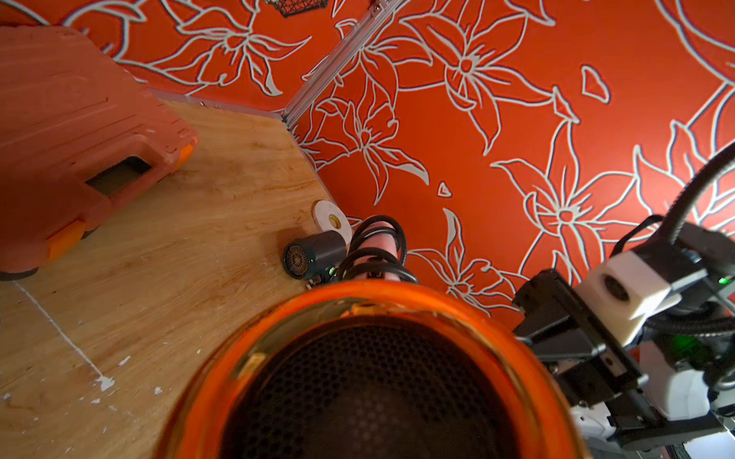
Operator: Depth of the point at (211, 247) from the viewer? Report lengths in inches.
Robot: Approximately 17.6 inches.
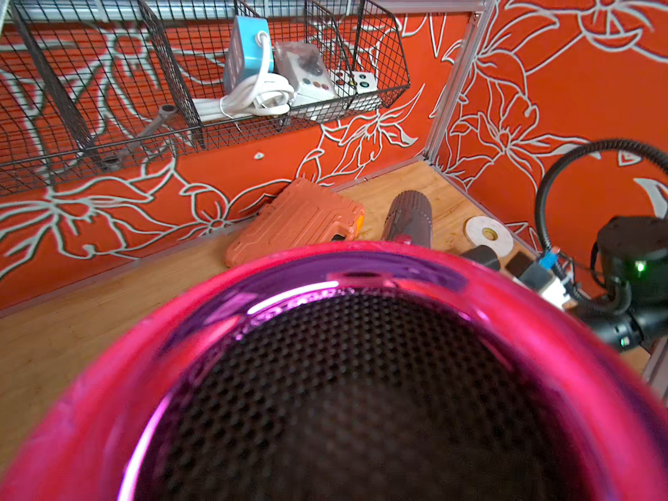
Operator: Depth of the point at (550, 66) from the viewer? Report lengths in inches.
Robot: Approximately 22.6 inches.
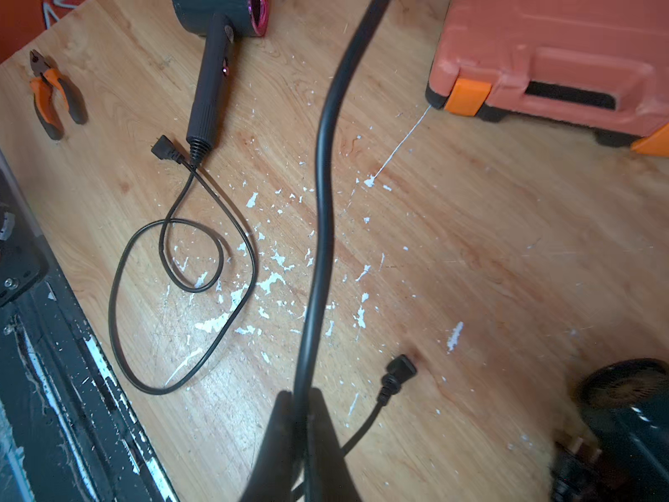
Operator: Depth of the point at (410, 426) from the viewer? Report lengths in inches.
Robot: Approximately 10.7 inches.
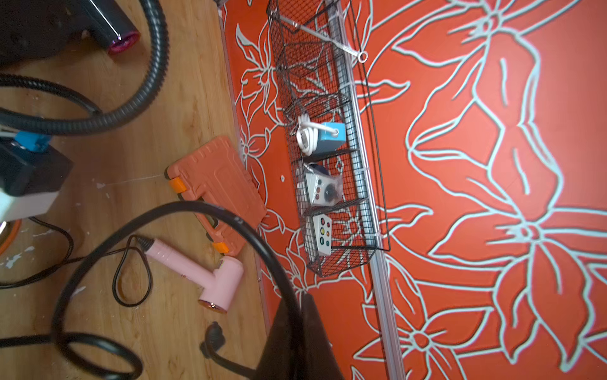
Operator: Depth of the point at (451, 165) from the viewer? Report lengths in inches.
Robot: Approximately 16.7 inches.
